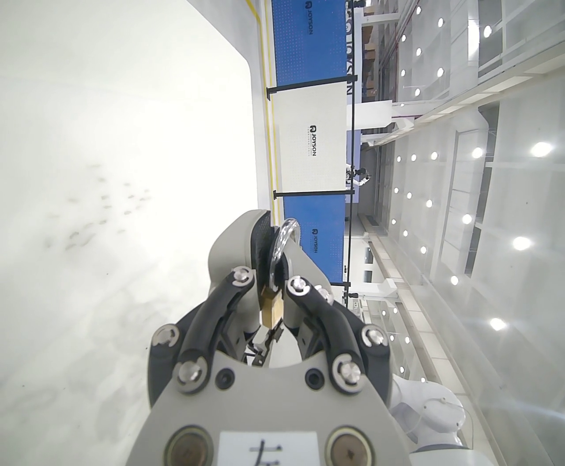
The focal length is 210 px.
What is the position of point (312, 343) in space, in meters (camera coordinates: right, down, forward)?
(0.015, 0.043, 0.082)

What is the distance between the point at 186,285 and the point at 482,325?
5.40 m

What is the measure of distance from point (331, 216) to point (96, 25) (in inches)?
137.20

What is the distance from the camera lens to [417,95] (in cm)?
453.0

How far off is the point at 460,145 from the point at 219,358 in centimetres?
571.8

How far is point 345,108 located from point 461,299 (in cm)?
440.7

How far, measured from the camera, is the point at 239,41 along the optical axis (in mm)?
2084

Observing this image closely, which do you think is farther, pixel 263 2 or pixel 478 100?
pixel 478 100

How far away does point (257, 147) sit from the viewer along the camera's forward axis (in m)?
2.83

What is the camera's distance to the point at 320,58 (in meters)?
2.77

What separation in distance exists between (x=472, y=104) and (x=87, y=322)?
548.2cm

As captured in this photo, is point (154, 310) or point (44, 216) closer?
point (44, 216)

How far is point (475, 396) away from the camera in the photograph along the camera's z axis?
3614 mm

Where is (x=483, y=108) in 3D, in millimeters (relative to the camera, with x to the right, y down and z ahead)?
(3697, -2236, 3418)

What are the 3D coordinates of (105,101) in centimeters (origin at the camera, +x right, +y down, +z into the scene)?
(-16.9, -13.1, 19.7)

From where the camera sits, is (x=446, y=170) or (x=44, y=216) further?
(x=446, y=170)

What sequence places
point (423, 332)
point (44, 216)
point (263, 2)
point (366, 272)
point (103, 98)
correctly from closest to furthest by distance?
point (44, 216) < point (103, 98) < point (263, 2) < point (423, 332) < point (366, 272)

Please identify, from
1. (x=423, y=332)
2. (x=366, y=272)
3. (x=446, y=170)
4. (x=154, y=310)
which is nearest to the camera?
(x=154, y=310)

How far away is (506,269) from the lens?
3204 millimetres

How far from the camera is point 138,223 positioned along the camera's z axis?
0.25m

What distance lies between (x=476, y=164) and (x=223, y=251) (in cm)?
535.9

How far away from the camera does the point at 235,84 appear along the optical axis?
47.2 centimetres

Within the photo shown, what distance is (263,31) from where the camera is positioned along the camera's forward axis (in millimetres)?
2770
